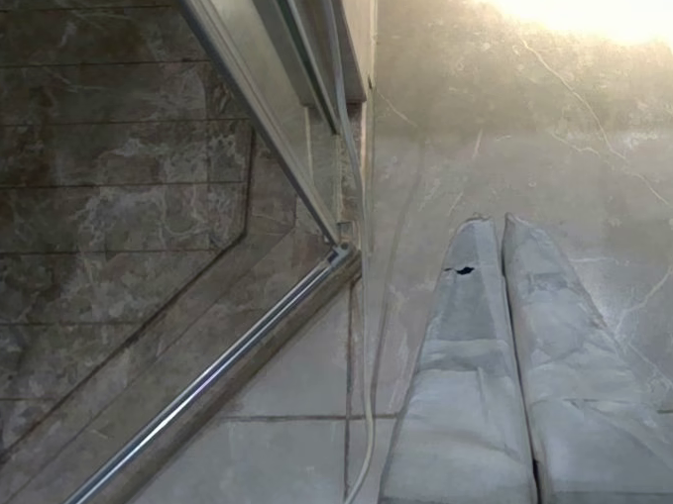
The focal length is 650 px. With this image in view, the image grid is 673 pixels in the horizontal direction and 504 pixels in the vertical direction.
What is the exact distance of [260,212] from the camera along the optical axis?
73.9 cm

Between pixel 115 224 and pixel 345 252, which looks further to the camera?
pixel 115 224

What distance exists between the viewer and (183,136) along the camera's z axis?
2.566 ft

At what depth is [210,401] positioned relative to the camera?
0.676 m

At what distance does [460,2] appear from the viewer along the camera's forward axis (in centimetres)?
80.4

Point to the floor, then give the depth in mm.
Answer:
(302,372), 696 mm

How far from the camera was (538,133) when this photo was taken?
0.738 metres

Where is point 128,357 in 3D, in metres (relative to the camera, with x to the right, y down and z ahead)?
(-0.212, 0.112, 0.713)

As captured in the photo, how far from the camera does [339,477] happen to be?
65.6 centimetres

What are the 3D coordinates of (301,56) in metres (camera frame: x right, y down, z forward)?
(-0.028, -0.171, 0.587)

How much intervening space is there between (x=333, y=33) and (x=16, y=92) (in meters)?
0.431

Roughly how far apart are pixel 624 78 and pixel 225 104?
0.473 m

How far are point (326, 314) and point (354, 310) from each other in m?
0.030

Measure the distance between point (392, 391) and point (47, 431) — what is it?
1.151ft

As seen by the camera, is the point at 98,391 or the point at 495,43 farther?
the point at 495,43

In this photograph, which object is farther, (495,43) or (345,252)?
(495,43)

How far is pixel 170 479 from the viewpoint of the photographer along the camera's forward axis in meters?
0.685

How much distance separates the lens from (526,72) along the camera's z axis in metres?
0.762
